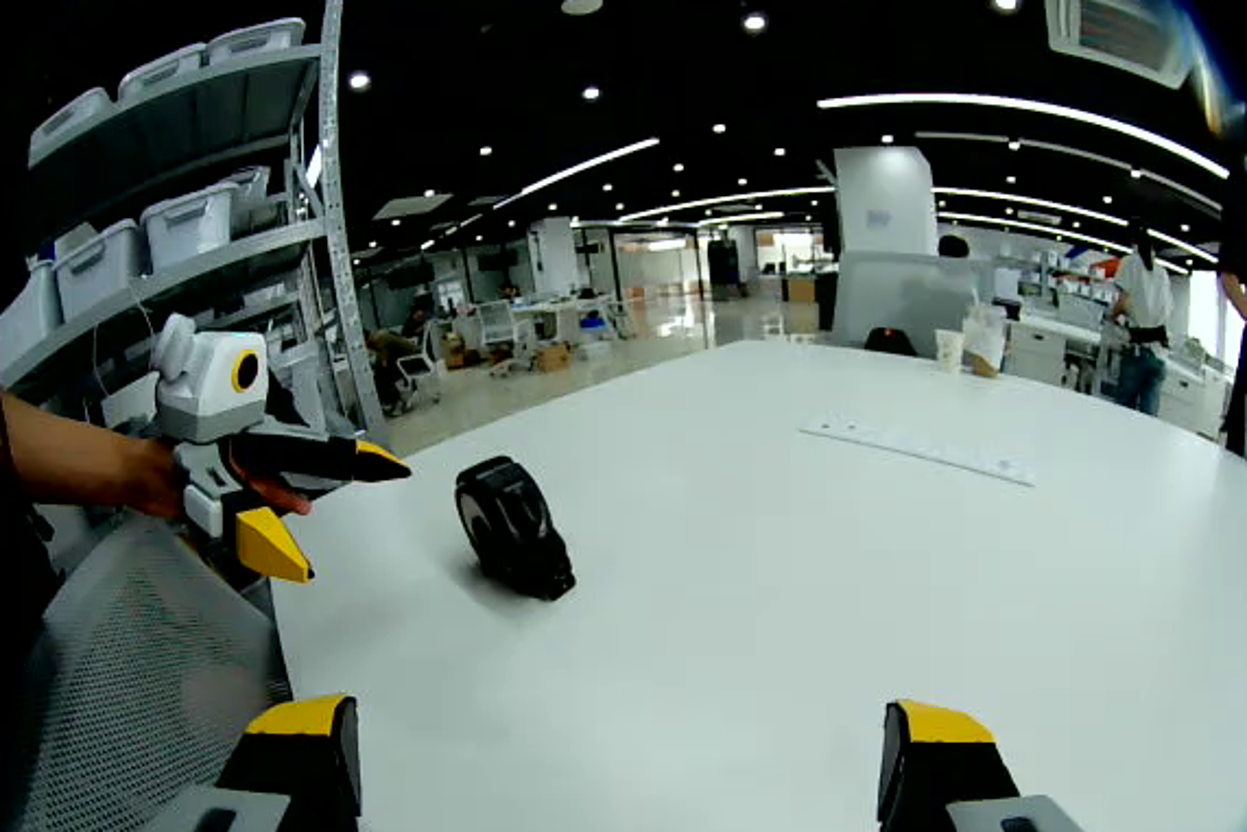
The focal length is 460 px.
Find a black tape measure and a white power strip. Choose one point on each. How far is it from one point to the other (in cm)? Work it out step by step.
Black tape measure: at (507, 516), depth ≈ 29.8 cm
White power strip: at (841, 429), depth ≈ 52.9 cm
Difference across the image ≈ 36.0 cm
Depth difference = 52.9 − 29.8 = 23.1 cm
Distance = √(difference across the image² + depth difference²) = √(36.0² + 23.1²) = 42.8 cm
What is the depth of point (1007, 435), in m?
0.46
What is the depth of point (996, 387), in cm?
66.1
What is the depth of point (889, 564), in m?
0.29
